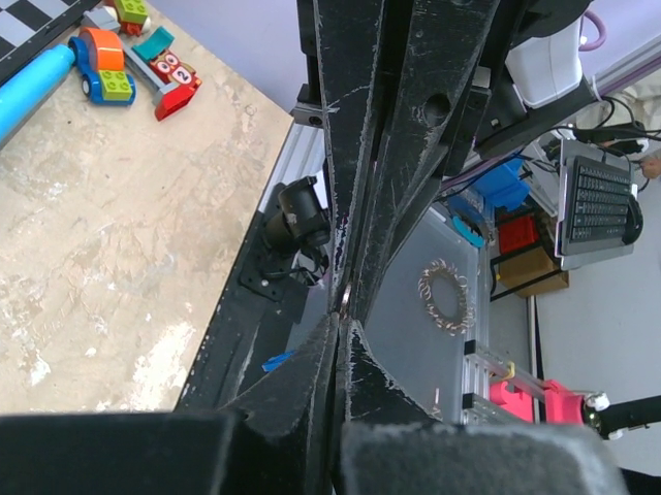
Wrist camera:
i need the depth for point (523, 67)
Round it.
14 in
Work out how far point (349, 237) is from the camera's viewpoint. Round it.
6 in
Compare the depth of point (567, 329) and point (121, 225); which is closer to the camera?
point (121, 225)
Which of point (588, 343) and point (159, 366) is the camera farther from?
point (588, 343)
If I'm looking through this camera, how far away is point (278, 326)? Round it.
25 in
Now find how far point (523, 67) is from point (278, 326). Round it.
18 in
How far off is point (567, 329) from point (121, 225)? Round it.
107 in
How far are point (159, 366) and point (349, 237) from each other? Round it.
18 in
